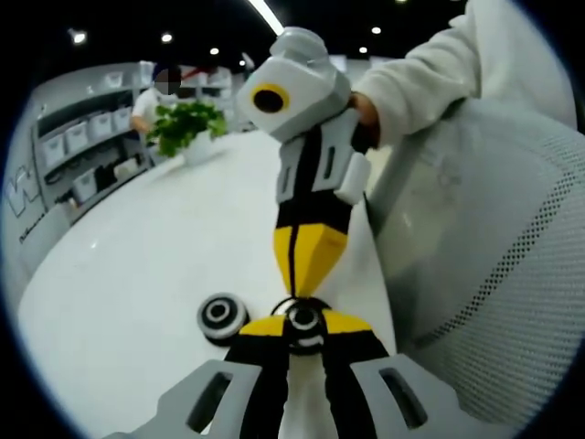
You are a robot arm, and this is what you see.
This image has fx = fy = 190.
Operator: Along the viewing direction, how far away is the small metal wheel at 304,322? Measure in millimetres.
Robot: Its depth is about 121 millimetres.
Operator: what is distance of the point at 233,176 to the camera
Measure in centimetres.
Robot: Depth: 47.6 centimetres.
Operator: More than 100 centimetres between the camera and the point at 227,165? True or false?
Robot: false
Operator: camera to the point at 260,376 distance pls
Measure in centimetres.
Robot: I'd estimate 5.2 centimetres.
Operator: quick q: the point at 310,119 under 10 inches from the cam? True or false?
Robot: true
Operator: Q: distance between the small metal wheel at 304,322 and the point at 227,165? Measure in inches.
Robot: Just about 23.6 inches.
